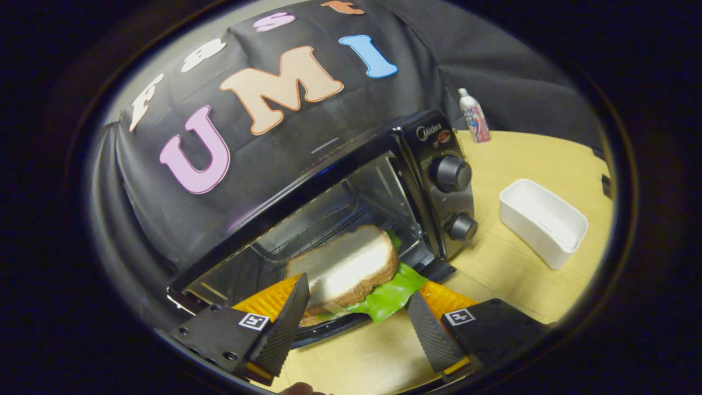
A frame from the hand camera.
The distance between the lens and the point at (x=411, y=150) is 11 cm.
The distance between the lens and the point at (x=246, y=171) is 49 cm.
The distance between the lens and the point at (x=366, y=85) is 53 cm.
